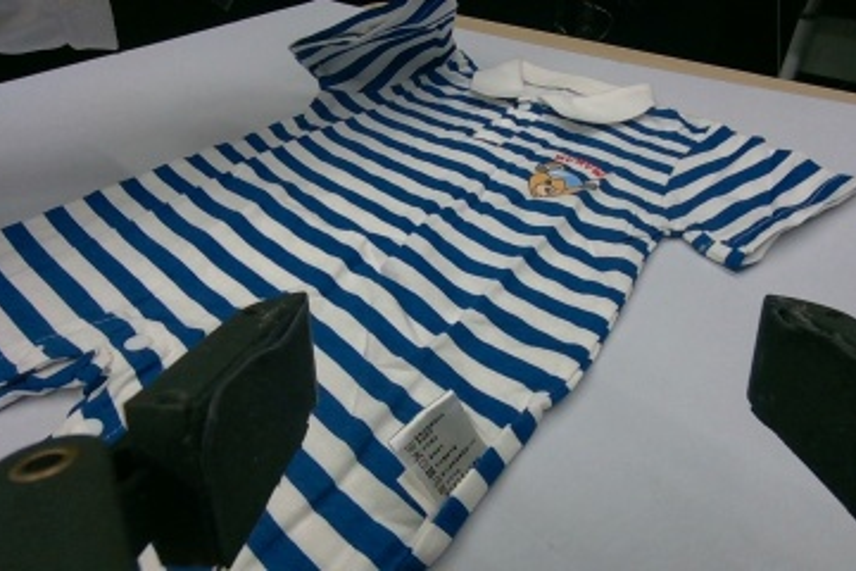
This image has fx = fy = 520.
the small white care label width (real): 0.026m
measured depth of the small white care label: 0.154m
